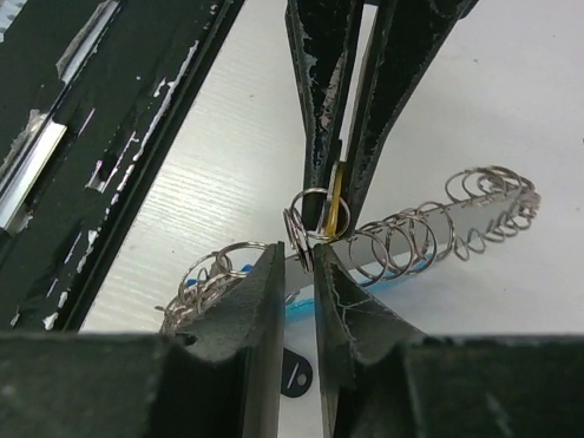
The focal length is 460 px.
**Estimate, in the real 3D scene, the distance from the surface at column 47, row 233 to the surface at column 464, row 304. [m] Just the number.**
0.247

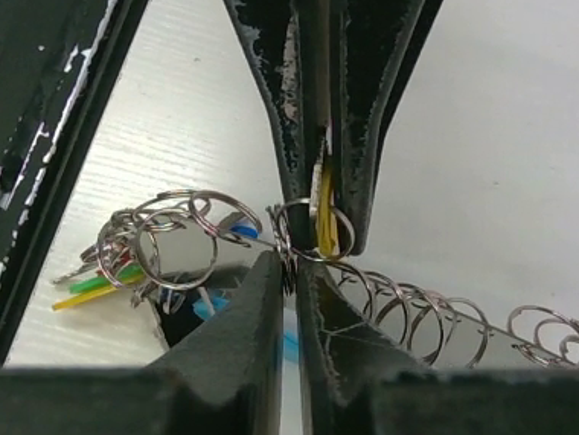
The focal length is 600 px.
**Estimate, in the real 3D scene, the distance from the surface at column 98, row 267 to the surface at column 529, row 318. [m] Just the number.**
0.194

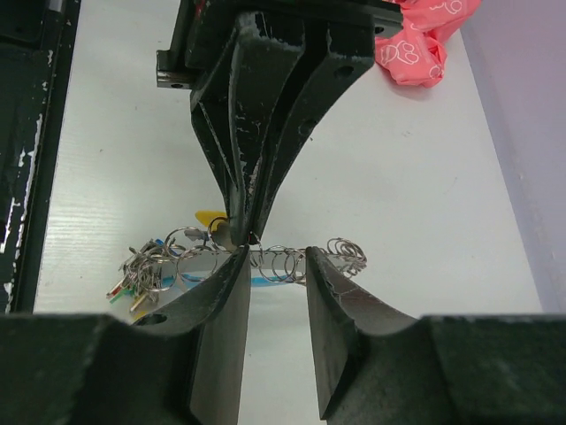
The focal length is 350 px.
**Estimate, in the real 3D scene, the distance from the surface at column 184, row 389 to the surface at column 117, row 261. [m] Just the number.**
0.263

